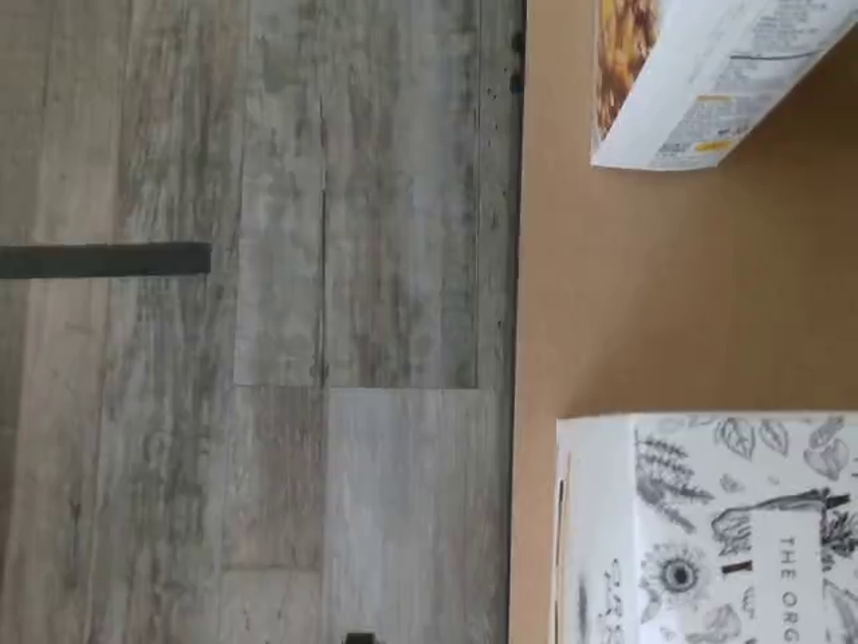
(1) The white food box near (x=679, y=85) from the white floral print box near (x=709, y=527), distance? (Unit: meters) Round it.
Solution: 0.17 m
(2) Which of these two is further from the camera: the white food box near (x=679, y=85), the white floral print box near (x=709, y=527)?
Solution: the white food box
